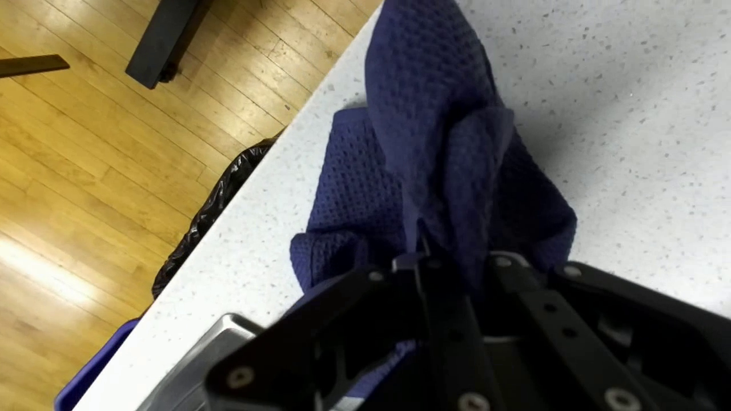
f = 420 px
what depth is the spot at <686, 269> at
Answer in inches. ~11 inches
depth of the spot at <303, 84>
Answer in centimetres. ~106 centimetres
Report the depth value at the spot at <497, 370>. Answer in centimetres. ~9 centimetres
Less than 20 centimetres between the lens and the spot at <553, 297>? yep
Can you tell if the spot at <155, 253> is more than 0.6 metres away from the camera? yep
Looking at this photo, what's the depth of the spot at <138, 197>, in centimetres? ~121 centimetres
